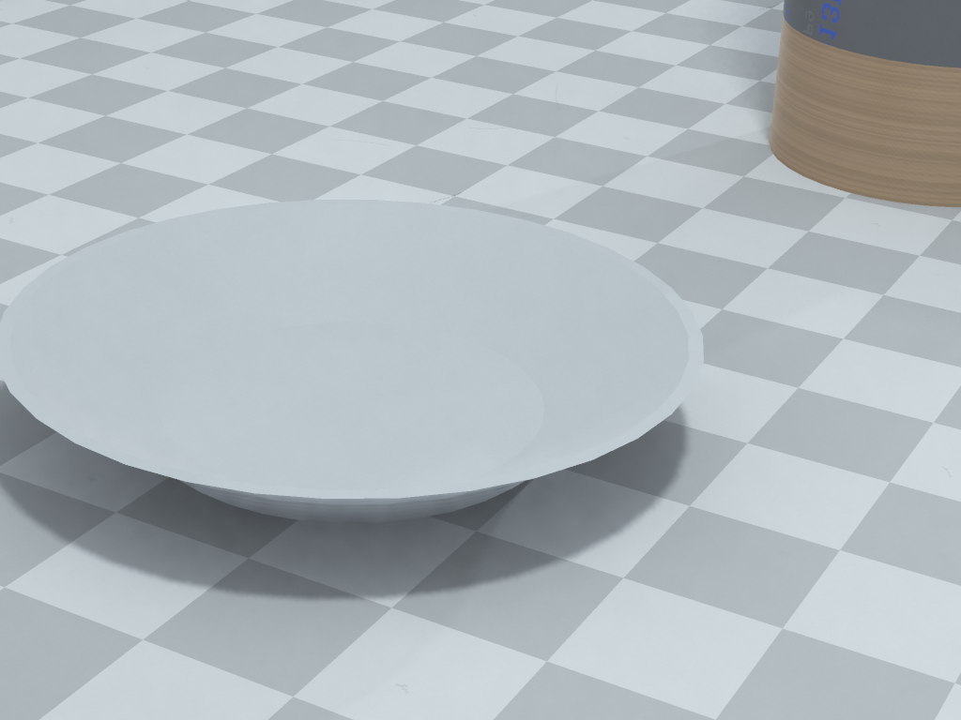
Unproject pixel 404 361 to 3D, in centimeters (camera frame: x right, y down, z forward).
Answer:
(-1.7, 0.0, 40.1)

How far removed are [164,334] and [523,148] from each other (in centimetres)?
17.5

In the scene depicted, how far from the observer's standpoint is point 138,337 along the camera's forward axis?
39.4 centimetres

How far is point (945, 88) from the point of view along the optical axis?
1.632ft

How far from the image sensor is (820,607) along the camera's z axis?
326 mm

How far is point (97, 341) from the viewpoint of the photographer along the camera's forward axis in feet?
1.262

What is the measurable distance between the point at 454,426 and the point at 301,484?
39 millimetres

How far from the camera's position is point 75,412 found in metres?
0.348

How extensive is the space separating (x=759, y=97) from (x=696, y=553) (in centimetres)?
28.8

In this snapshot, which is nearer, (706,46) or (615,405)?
(615,405)

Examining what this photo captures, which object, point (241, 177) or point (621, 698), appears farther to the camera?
point (241, 177)

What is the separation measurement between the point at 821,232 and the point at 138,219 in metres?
0.181

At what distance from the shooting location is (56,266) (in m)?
0.397

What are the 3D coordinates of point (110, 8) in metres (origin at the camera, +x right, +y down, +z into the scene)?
(-0.135, -0.128, 0.667)

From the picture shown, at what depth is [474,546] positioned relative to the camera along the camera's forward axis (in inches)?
13.42

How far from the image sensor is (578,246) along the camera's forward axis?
16.50 inches

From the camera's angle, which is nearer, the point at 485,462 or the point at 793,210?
the point at 485,462
